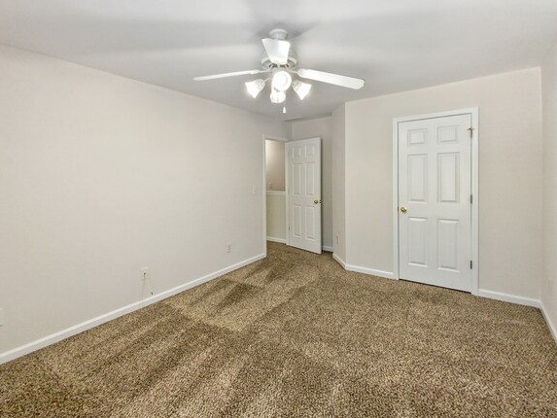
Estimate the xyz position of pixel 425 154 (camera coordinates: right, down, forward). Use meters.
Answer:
(1.69, -0.63, 3.38)

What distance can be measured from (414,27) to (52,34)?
2.42 meters

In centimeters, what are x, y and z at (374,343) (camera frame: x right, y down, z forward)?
(75, 105, 225)

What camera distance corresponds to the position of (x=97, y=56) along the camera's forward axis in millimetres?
2343

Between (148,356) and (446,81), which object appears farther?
(446,81)

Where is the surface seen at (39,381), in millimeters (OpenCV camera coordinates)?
(-1559, 1127, 1879)

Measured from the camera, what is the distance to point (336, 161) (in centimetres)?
428

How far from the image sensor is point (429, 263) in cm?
343

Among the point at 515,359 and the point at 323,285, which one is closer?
the point at 515,359

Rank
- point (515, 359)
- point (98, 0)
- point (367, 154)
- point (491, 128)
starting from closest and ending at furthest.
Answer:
point (98, 0) → point (515, 359) → point (491, 128) → point (367, 154)

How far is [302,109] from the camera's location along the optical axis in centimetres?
420

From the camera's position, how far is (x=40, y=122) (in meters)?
2.27

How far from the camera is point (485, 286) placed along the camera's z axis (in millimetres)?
3094

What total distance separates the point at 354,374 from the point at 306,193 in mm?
3484

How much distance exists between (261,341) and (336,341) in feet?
1.94

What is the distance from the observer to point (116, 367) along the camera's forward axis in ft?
6.55

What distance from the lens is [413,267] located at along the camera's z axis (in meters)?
3.54

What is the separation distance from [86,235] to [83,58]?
145 cm

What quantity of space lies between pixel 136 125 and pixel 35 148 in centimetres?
88

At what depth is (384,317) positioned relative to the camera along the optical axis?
2.68m

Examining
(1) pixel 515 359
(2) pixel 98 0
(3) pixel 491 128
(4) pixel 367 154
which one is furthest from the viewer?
(4) pixel 367 154

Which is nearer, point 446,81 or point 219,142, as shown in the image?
point 446,81

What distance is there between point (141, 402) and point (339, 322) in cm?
164
